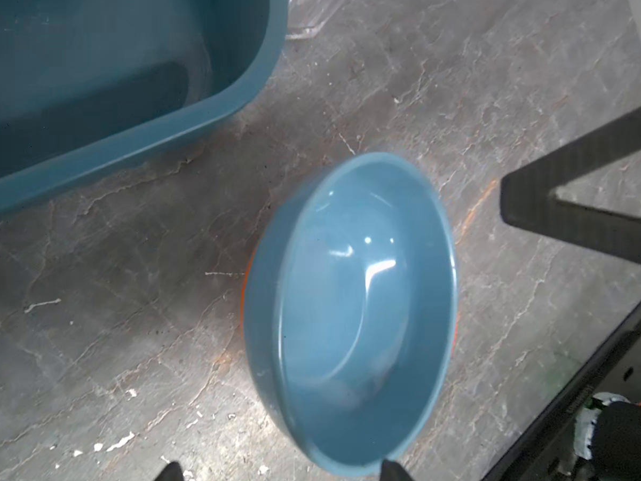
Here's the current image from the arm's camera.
Tell me the distance between the camera and point [369, 454]. [cm] A rough figure will do. Reply in plain English. I'd say 14cm.
How far is point [196, 402] from where the picture was taken, in cm? A rough figure will do. Reply in plain English. 18cm.
Check whether the plastic bin near [50, 186] lies at a greater depth than the blue bowl near [353, 308]. Write 1 for yes and 0 for no. 0
